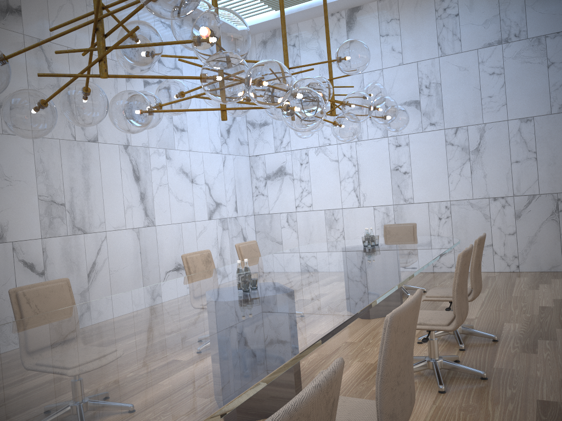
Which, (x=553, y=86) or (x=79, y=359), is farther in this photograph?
(x=553, y=86)

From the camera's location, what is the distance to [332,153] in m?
9.45

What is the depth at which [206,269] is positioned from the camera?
5.24 m

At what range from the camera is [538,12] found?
769 cm

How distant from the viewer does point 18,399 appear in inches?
65.6

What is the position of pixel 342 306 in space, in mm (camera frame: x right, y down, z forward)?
(342, 533, 2695)

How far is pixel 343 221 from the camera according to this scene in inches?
371

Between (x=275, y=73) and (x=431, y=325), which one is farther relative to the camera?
(x=431, y=325)

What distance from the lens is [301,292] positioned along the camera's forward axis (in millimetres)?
3225

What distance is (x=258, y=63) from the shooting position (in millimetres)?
2819

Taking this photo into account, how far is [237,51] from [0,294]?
15.3 ft

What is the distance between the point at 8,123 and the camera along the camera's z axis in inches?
105

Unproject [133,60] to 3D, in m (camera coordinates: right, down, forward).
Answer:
(-0.92, -0.94, 3.05)

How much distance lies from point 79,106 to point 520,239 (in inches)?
288

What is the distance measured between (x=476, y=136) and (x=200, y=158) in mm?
4813

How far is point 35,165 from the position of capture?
19.5ft

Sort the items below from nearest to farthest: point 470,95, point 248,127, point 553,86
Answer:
point 553,86 → point 470,95 → point 248,127

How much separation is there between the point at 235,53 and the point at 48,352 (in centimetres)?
162

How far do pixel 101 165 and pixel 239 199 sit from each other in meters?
3.51

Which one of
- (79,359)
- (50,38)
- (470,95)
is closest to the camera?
(79,359)

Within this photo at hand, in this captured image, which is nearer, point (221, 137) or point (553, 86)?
point (553, 86)

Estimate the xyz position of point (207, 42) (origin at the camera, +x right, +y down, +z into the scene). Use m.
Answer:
(-0.33, -0.76, 2.20)

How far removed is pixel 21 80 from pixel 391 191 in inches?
241
